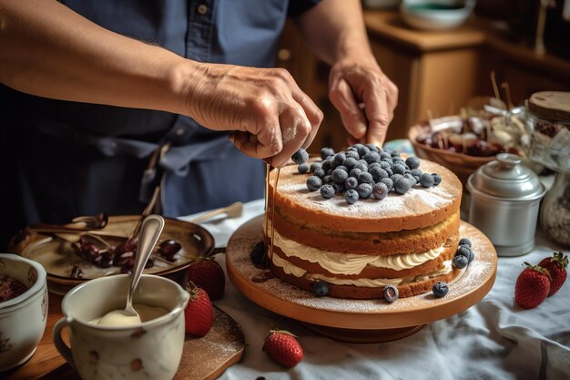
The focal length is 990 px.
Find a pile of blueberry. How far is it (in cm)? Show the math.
Position in the image: (362, 173)
Opposite edges: (299, 169), (441, 177)
Size in pixels = √((441 - 299)² + (177 - 169)²) = 142 px
Actual size ≈ 16.1 cm
Distance from the camera = focal length · actual size / size in pixels = 990 · 16.1 / 142 = 112.2 cm
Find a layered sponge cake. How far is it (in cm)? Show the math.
Position in the image: (364, 235)
Opposite edges: (266, 235), (457, 237)
Size in pixels = √((457 - 266)² + (237 - 235)²) = 191 px
Actual size ≈ 20.8 cm
Distance from the camera = focal length · actual size / size in pixels = 990 · 20.8 / 191 = 107.8 cm
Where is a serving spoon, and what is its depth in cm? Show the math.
Position in the image: (140, 262)
Opposite edges: (118, 325), (157, 215)
Size in pixels = √((157 - 118)² + (325 - 215)²) = 117 px
Actual size ≈ 11.6 cm
Distance from the camera = focal length · actual size / size in pixels = 990 · 11.6 / 117 = 98.2 cm
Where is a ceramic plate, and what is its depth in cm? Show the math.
Position in the image: (114, 235)
Opposite edges: (14, 251), (212, 242)
Size in pixels = √((212 - 14)² + (251 - 242)²) = 198 px
Actual size ≈ 23.8 cm
Distance from the camera = focal length · actual size / size in pixels = 990 · 23.8 / 198 = 119.0 cm
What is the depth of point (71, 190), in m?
1.453
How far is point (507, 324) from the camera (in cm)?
108.9
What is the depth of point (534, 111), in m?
1.266
